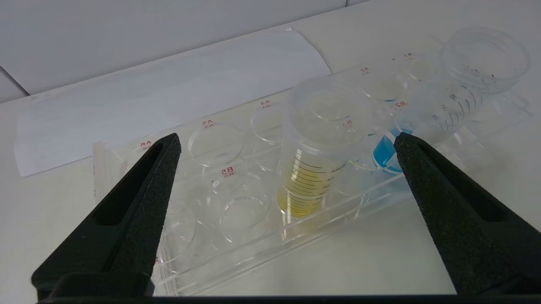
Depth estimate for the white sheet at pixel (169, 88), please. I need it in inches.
11.2 inches
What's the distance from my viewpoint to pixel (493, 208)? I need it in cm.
7.8 centimetres
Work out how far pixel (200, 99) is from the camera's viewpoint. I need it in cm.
27.5 centimetres
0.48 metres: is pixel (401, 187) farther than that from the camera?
Nope
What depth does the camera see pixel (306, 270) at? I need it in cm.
18.3 centimetres
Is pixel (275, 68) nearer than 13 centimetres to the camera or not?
Nope
